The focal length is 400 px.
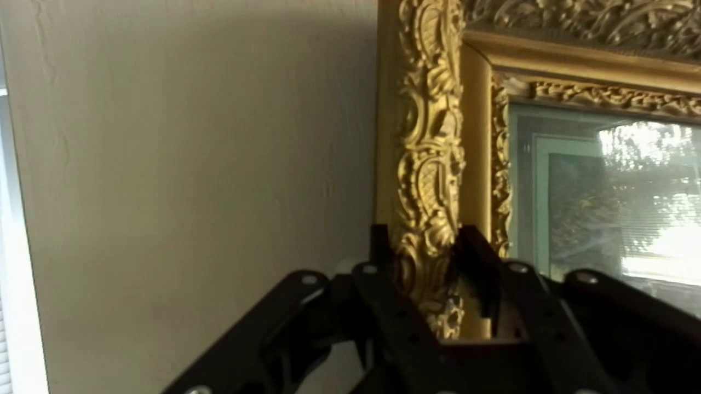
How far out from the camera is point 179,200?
0.19 meters

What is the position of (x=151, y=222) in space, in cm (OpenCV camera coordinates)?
(-9.4, 1.1, 18.7)

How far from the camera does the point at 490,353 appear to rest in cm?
9.2

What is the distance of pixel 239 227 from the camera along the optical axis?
7.69 inches

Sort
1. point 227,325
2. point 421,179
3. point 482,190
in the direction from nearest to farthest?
1. point 421,179
2. point 482,190
3. point 227,325

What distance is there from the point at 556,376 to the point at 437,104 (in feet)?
0.32

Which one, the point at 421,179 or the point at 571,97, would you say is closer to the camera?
the point at 421,179

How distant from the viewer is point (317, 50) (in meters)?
0.22

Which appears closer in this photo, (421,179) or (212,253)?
(421,179)

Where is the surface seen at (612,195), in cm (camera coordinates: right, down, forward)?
(13.1, -0.2, 20.4)

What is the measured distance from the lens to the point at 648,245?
0.678 ft

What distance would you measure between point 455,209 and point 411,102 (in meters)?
0.04

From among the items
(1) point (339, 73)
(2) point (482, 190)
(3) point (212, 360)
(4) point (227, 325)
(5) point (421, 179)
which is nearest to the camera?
(3) point (212, 360)

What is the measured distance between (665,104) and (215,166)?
0.22m

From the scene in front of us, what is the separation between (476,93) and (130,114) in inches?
6.29

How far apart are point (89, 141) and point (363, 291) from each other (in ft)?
0.50

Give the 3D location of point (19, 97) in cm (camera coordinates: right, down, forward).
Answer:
(-15.0, -4.6, 18.0)

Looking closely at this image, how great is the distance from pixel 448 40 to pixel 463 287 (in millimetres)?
93

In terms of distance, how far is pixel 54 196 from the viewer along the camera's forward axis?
0.586ft

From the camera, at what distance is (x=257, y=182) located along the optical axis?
200 millimetres

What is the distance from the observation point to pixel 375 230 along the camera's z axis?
0.509 feet

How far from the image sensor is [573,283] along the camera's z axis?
4.79 inches
